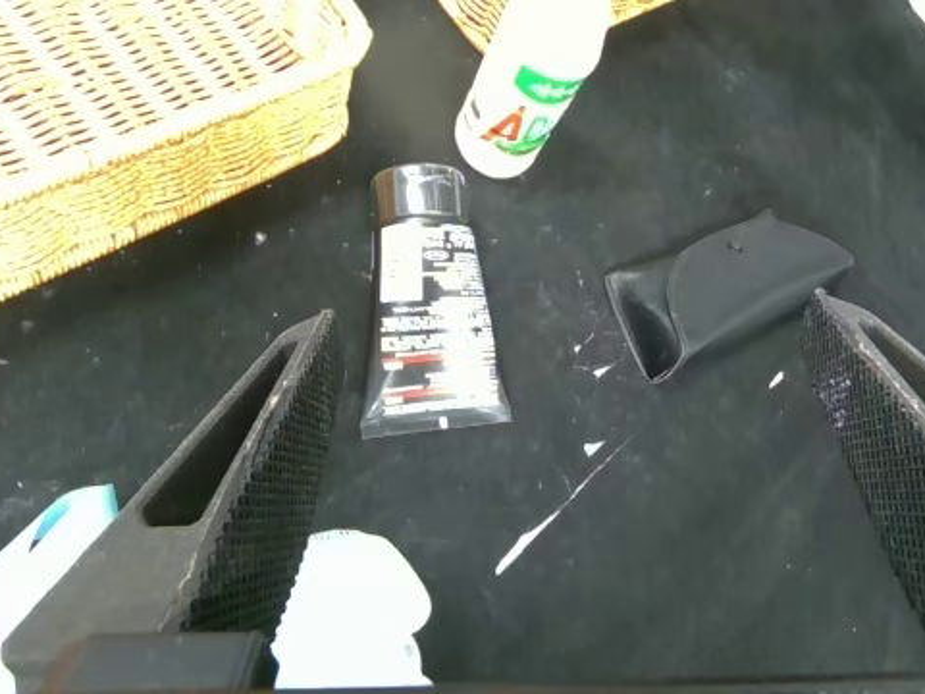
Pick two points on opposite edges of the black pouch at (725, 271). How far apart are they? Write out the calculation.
Physical span ~ 6.7 cm
Edges: (707, 235), (755, 332)
Span in the image = sqrt((755 - 707)**2 + (332 - 235)**2) = 108 px
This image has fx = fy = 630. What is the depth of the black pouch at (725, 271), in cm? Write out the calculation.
Distance from the camera = focal length * physical span / span in the image = 630 * 6.7 / 108 = 39.1 cm
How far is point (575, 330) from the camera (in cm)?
35.7
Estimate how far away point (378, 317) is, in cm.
29.5
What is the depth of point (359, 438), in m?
0.291
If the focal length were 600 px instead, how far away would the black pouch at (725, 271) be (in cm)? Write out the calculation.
Distance from the camera = focal length * physical span / span in the image = 600 * 6.7 / 108 = 37.2 cm
